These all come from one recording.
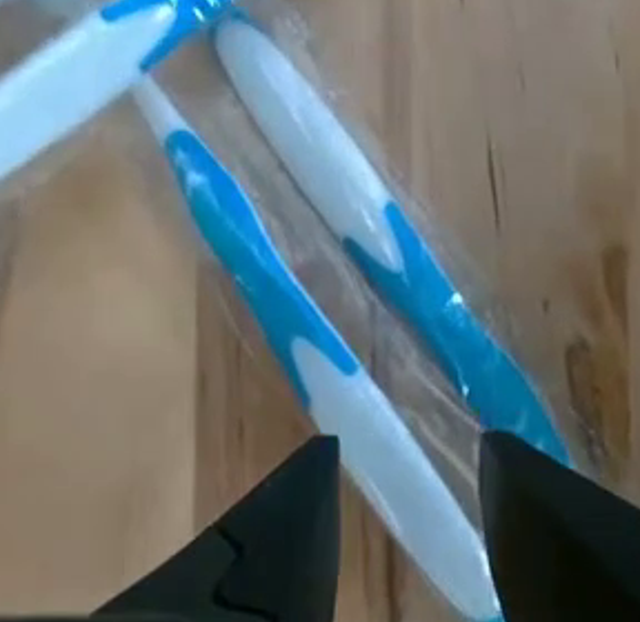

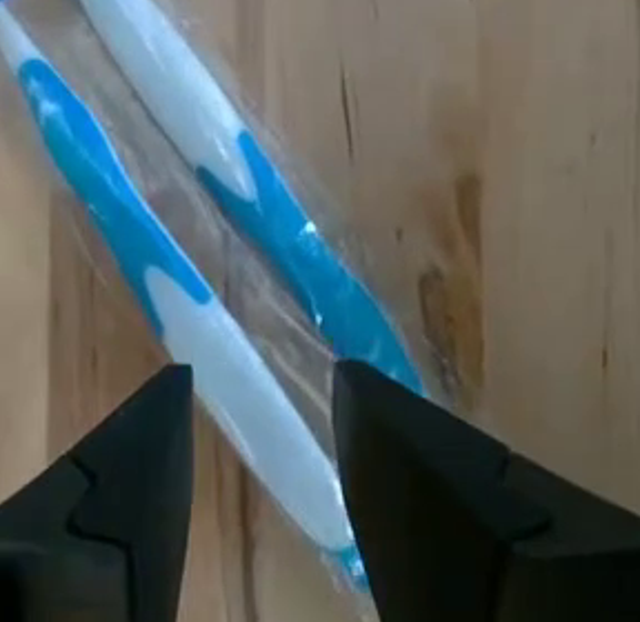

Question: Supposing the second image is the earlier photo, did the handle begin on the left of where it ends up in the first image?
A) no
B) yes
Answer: B) yes

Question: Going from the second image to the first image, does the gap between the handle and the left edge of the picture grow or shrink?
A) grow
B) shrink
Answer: A) grow

